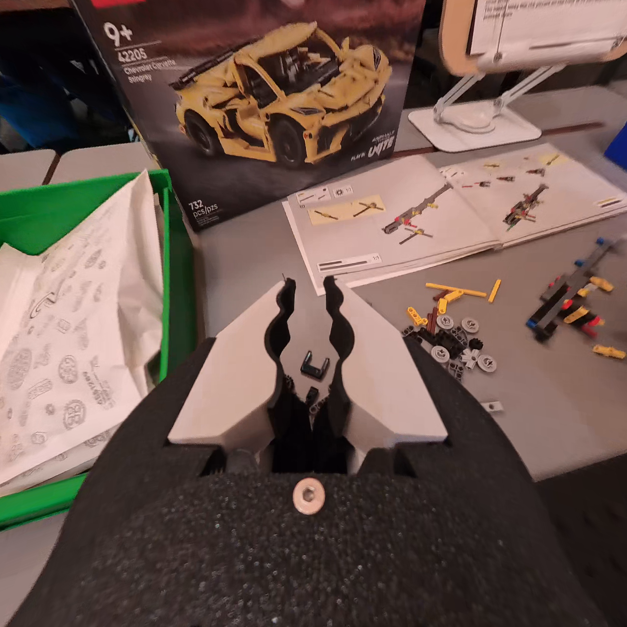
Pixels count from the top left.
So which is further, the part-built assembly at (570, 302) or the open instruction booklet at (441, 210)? That would be the open instruction booklet.
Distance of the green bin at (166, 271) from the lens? I'd say 21.5 centimeters.
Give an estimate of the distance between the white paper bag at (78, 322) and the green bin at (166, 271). Roughly 6.8 centimeters.
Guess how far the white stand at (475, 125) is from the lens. About 52.2 centimeters.
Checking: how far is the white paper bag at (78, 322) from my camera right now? Around 18.5 centimeters.
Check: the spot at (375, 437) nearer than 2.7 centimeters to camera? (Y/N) N
